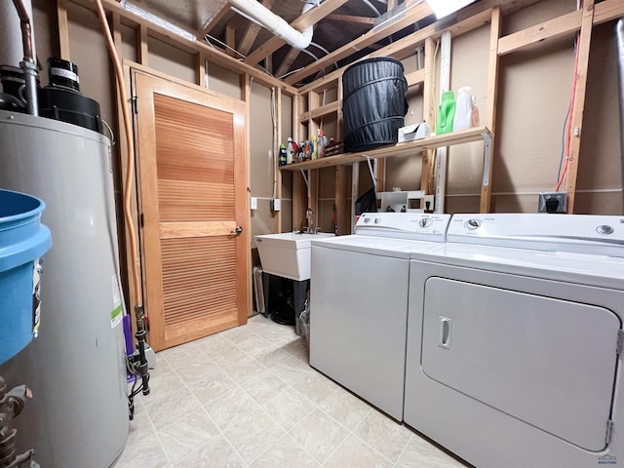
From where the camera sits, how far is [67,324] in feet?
3.11

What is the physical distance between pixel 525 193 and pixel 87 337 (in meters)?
2.56

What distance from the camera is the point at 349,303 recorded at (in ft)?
5.10

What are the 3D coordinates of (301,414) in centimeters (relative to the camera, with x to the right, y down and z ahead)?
(-6, 101, 144)

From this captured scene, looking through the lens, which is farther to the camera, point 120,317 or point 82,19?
point 82,19

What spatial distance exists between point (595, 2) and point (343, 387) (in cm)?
272

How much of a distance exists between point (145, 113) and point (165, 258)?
1.12 meters

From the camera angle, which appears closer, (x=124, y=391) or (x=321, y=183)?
(x=124, y=391)

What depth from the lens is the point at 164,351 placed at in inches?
81.7

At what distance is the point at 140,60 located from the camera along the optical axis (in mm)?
1950

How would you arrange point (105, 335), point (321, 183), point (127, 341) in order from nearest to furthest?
point (105, 335)
point (127, 341)
point (321, 183)

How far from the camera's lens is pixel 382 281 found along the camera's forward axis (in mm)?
1388

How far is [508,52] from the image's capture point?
67.9 inches

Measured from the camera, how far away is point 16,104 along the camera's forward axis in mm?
955

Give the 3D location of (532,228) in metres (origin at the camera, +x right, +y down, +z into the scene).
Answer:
(1.15, -0.03, 1.33)

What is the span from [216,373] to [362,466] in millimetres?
1095

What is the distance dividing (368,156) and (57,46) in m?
2.31

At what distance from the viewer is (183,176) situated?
6.99ft

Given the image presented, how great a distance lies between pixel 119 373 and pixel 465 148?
2.57 meters

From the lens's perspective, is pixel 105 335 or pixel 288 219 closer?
pixel 105 335

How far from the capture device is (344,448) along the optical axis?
1.24 m

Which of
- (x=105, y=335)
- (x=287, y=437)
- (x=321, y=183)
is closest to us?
(x=105, y=335)

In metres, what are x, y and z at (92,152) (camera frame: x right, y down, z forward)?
(-0.88, -0.33, 1.03)
